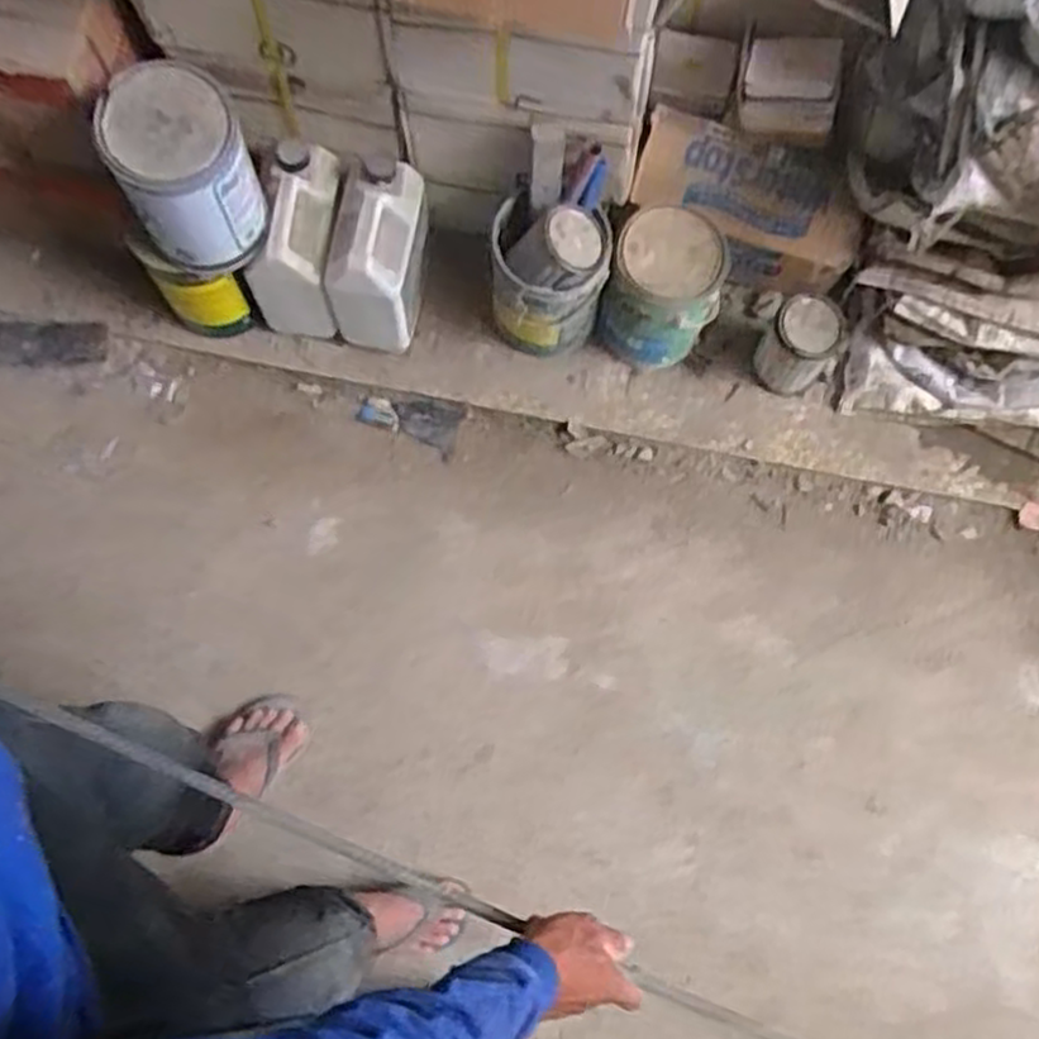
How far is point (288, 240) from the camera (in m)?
1.329
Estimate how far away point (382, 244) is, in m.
1.342
